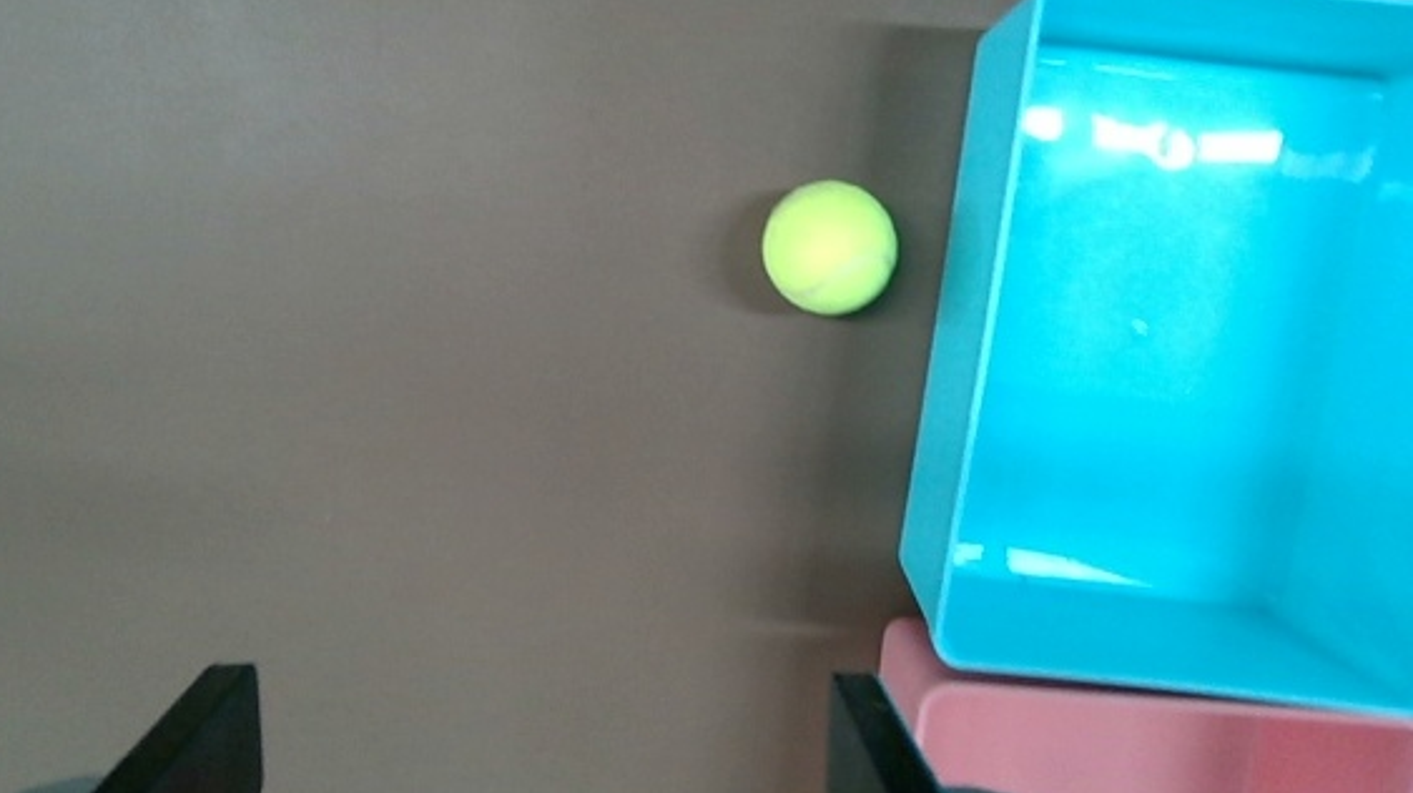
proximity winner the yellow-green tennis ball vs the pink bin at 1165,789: The yellow-green tennis ball
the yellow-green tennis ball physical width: 7 centimetres
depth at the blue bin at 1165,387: 53 centimetres
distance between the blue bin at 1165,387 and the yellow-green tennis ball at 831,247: 22 centimetres
